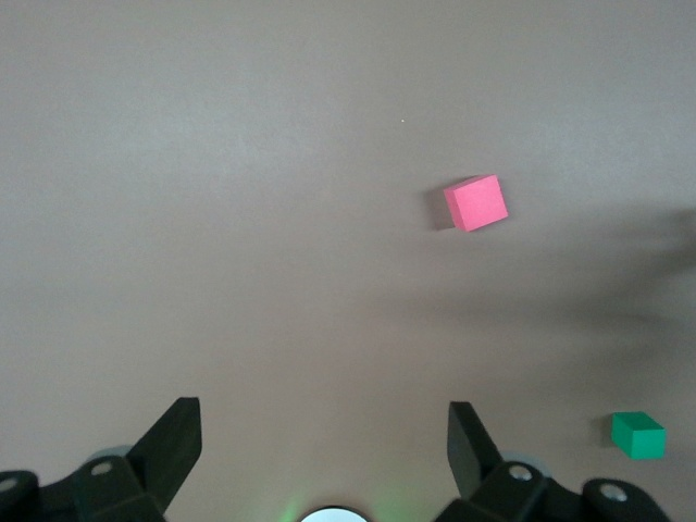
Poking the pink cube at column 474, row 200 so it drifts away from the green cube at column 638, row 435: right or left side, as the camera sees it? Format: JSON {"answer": "right"}
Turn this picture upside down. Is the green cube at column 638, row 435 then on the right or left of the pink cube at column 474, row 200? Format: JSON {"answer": "left"}
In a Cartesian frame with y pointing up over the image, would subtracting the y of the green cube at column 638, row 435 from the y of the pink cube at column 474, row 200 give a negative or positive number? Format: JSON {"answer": "positive"}
